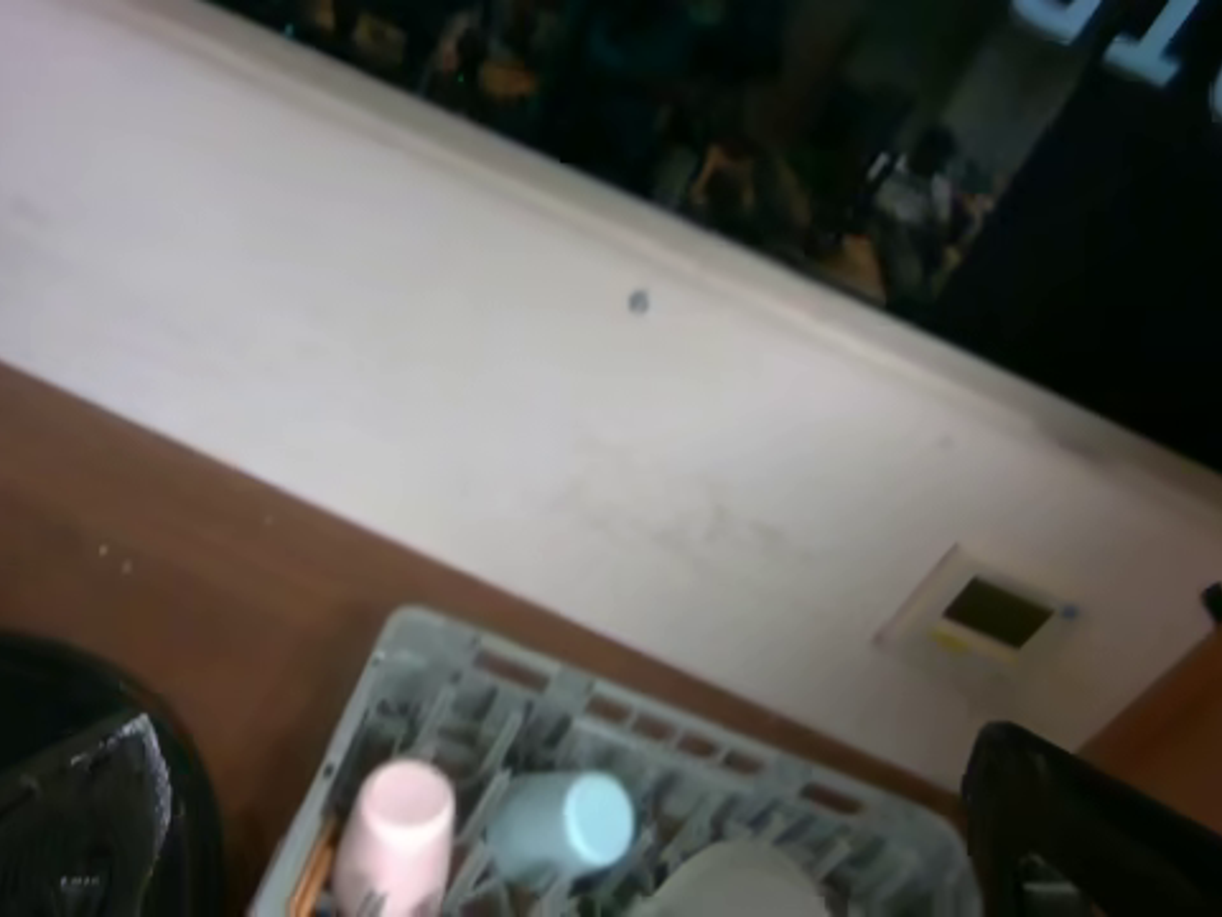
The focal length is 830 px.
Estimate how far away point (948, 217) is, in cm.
61.3
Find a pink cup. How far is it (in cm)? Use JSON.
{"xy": [393, 862], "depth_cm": 48.1}
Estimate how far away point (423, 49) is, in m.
0.623
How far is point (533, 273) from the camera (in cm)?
68.3
